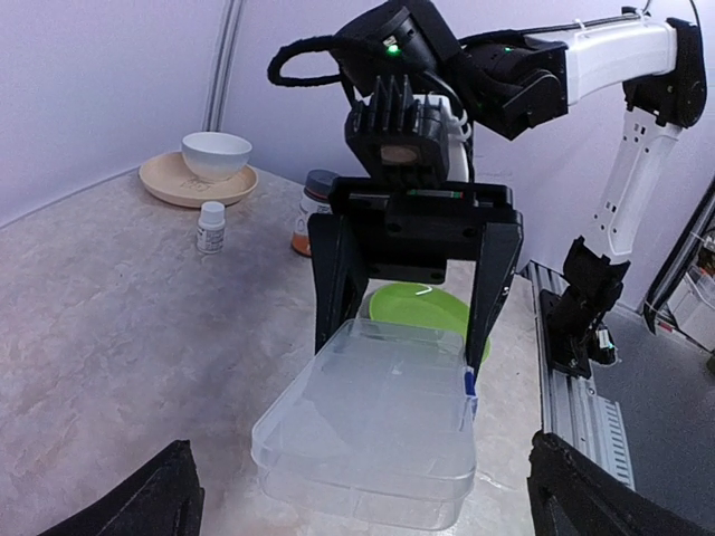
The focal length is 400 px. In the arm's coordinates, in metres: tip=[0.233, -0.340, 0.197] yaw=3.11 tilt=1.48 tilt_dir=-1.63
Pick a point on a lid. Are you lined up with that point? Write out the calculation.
Lid: at (371, 430)
Spot straight below the gripper: (361, 467)
Error right in the image ≈ 0.004 m
Error up in the image ≈ 0.016 m
Image right, in the arm's axes = (cos(yaw), sin(yaw)) = (cos(3.11), sin(3.11)) = (-1.000, 0.032)
Image up, in the arm's axes = (-sin(yaw), cos(yaw)) = (-0.032, -1.000)
Move = error right × image right + error up × image up = 0.004 × (-1.000, 0.032) + 0.016 × (-0.032, -1.000) = (-0.005, -0.016) m
Goal = tip + move = (0.233, -0.340) + (-0.005, -0.016) = (0.228, -0.356) m
Length of the move = √((-0.005)² + (-0.016)²) = 0.017 m
Lined up (within 0.02 m)? 0.017 < 0.02, so yes
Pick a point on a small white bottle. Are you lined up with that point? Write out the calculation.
Small white bottle: at (212, 220)
Spot straight below the gripper: (361, 467)
Error right in the image ≈ -0.144 m
Error up in the image ≈ 0.361 m
Image right, in the arm's axes = (cos(yaw), sin(yaw)) = (cos(3.11), sin(3.11)) = (-1.000, 0.032)
Image up, in the arm's axes = (-sin(yaw), cos(yaw)) = (-0.032, -1.000)
Move = error right × image right + error up × image up = -0.144 × (-1.000, 0.032) + 0.361 × (-0.032, -1.000) = (0.132, -0.366) m
Goal = tip + move = (0.233, -0.340) + (0.132, -0.366) = (0.365, -0.706) m
Length of the move = √(0.132² + (-0.366)²) = 0.389 m
Lined up (within 0.02 m)? 0.389 ≥ 0.02, so no
